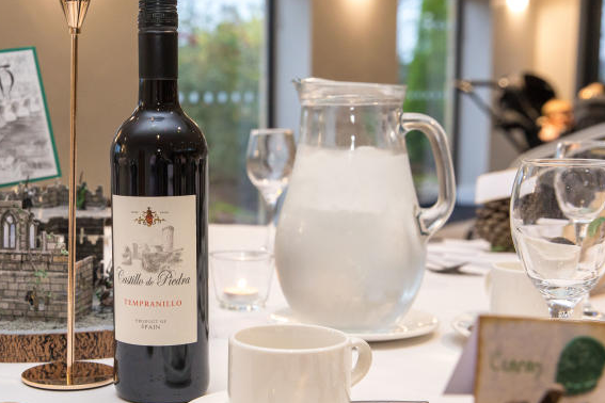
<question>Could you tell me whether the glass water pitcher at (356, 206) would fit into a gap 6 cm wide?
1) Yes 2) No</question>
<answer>2) No</answer>
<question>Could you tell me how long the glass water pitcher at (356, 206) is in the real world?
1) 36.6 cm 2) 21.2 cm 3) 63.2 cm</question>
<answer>2) 21.2 cm</answer>
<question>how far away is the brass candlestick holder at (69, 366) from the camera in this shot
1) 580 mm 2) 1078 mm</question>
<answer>2) 1078 mm</answer>
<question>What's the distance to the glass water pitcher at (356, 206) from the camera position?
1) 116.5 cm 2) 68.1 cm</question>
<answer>1) 116.5 cm</answer>
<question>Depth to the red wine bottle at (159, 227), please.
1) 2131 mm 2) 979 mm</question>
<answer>2) 979 mm</answer>
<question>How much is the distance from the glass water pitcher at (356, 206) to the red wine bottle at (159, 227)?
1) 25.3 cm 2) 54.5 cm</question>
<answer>1) 25.3 cm</answer>
